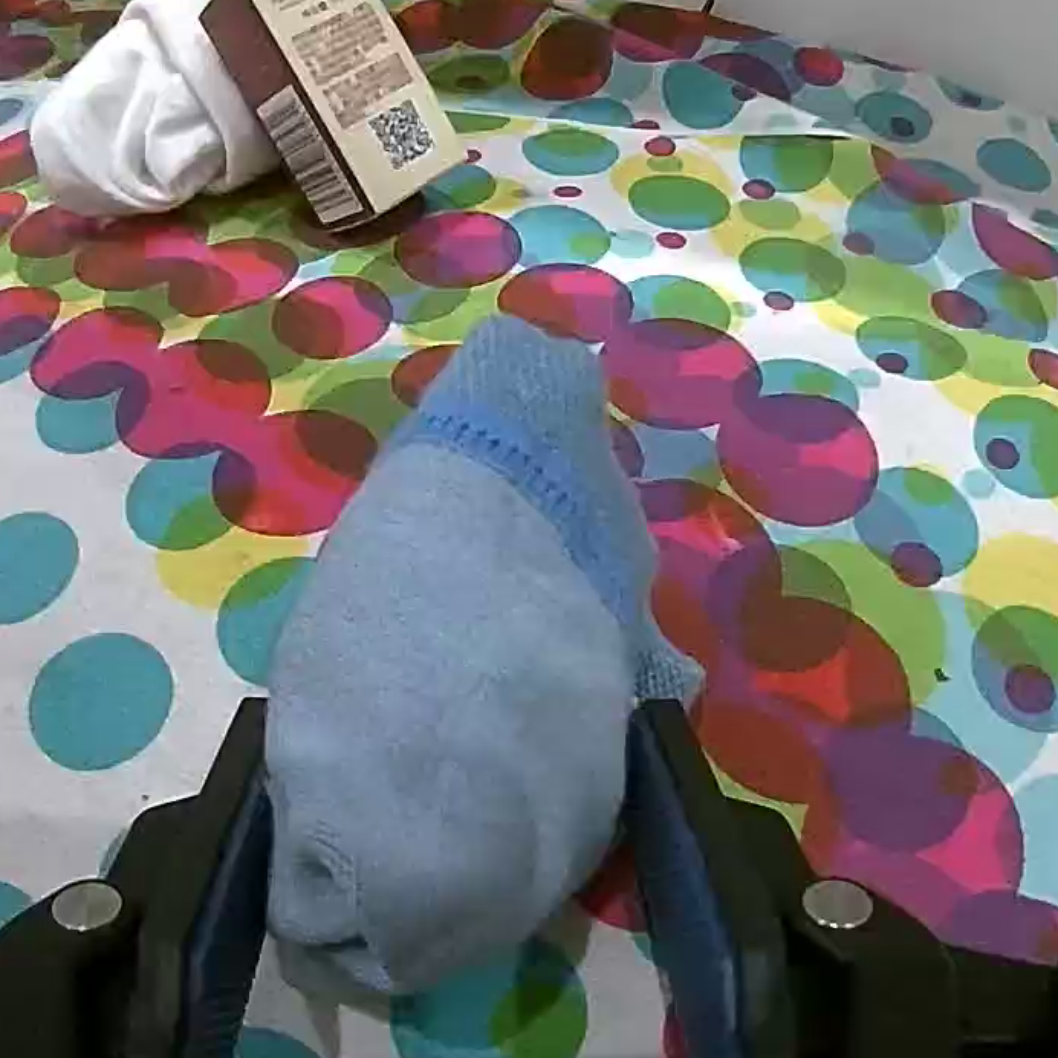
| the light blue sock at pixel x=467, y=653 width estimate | 3.4 cm |
